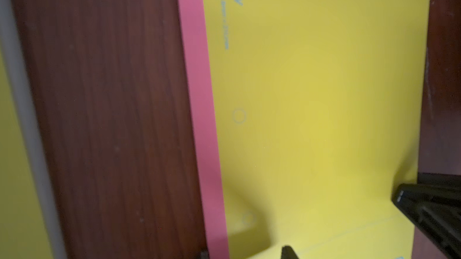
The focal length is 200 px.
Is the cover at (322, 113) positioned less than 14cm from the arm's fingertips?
Yes
